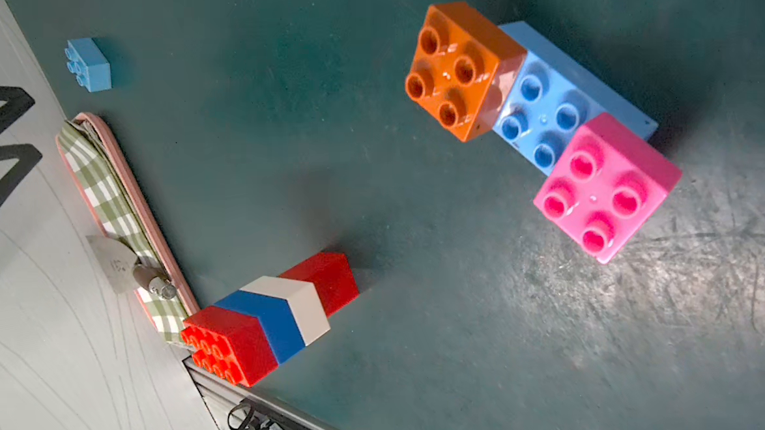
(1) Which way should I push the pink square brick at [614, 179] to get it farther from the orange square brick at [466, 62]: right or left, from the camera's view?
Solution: right
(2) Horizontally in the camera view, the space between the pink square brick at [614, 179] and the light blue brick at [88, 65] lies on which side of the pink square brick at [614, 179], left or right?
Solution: left
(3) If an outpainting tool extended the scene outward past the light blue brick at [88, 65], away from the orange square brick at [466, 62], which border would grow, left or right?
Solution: left
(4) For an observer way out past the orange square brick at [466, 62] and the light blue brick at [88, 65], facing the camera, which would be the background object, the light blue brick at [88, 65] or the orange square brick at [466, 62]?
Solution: the orange square brick
